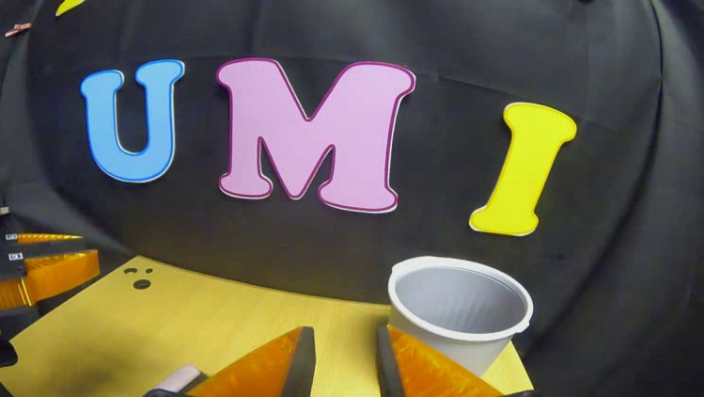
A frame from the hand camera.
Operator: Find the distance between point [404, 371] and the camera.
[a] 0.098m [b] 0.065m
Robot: [a] 0.098m
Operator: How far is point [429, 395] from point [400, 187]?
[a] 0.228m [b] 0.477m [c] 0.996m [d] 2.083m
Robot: [b] 0.477m
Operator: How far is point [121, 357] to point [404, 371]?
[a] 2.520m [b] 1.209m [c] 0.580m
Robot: [c] 0.580m
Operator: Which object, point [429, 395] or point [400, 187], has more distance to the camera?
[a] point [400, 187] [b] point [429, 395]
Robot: [a] point [400, 187]
